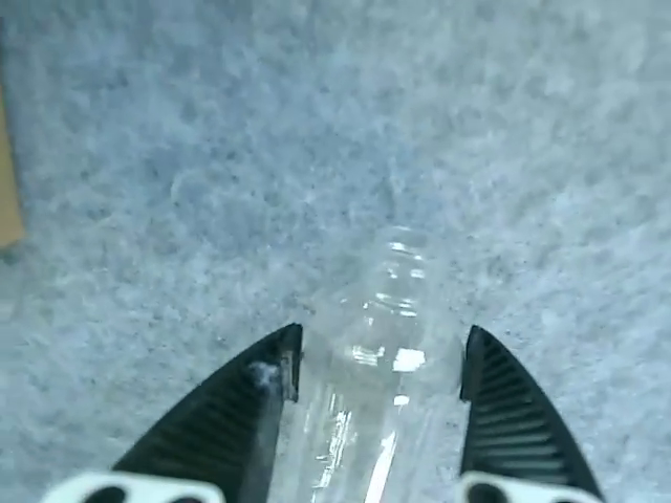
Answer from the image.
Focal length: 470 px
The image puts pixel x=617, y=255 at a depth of 13.2 cm.
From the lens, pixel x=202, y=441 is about 8.7 cm away.
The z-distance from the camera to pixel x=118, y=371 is 15.6 cm.
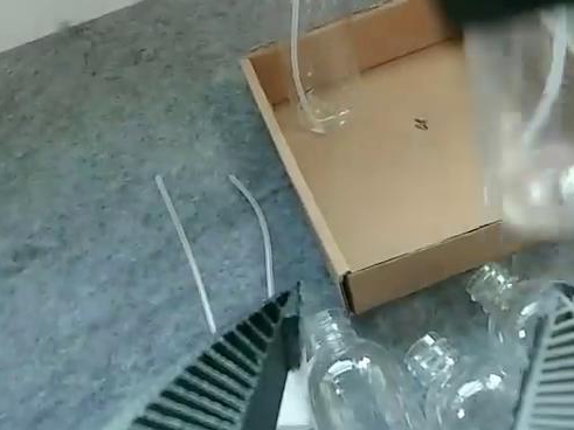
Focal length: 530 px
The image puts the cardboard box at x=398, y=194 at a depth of 27.2 cm.
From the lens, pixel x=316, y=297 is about 25.0 cm away.
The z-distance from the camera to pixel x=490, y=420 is 20.7 cm.
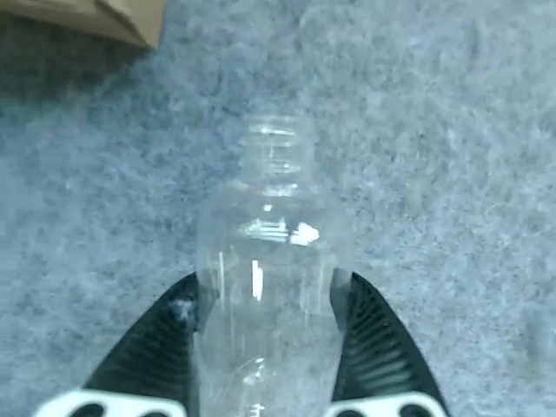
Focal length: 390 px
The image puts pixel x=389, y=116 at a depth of 13.1 cm.
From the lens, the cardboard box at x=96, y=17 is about 8.7 cm away.
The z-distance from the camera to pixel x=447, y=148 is 13.5 cm.
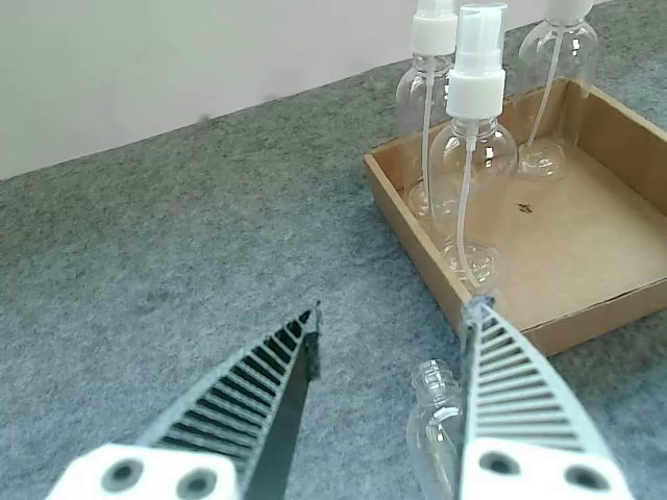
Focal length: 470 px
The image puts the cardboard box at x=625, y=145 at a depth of 28.8 cm.
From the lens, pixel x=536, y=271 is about 26.8 cm away.
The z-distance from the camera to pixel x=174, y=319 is 29.2 cm.
